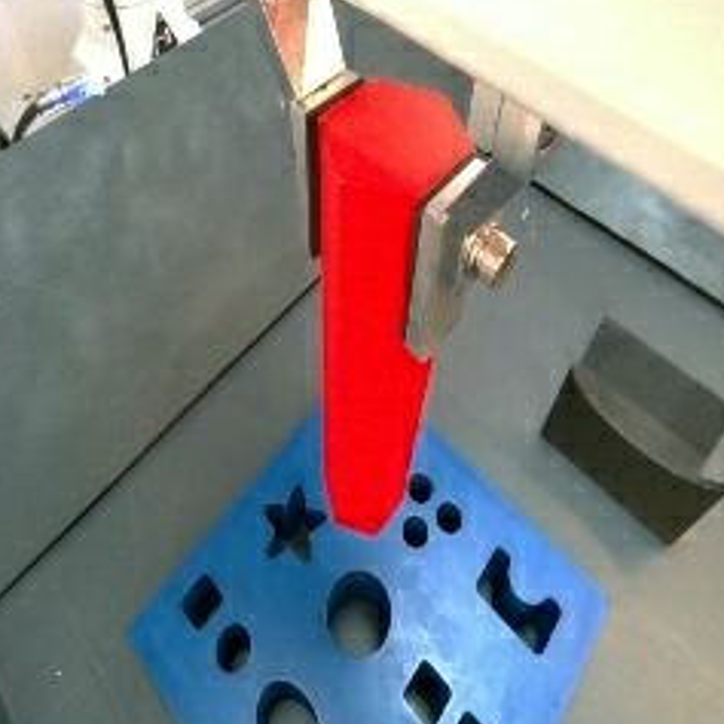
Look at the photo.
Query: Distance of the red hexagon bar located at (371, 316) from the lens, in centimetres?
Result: 14.5 cm
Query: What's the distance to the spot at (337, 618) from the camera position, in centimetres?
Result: 35.0 cm
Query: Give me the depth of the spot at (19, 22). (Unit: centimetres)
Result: 75.3 cm
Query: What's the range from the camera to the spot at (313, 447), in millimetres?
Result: 370 mm
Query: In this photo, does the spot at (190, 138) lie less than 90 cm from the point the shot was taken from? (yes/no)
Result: Yes
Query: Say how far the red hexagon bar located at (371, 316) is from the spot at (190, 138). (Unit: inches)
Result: 14.3 in
